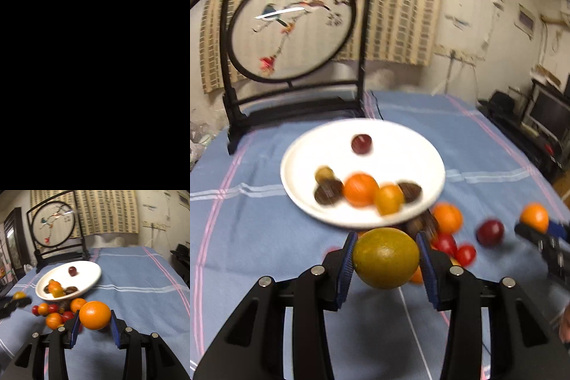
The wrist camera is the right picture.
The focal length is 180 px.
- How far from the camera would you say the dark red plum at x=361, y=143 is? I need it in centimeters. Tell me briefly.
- Roughly 29.9 cm from the viewpoint.
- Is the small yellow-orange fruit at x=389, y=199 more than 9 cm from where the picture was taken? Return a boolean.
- True
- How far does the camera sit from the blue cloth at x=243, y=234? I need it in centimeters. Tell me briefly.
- Roughly 19.2 cm from the viewpoint.
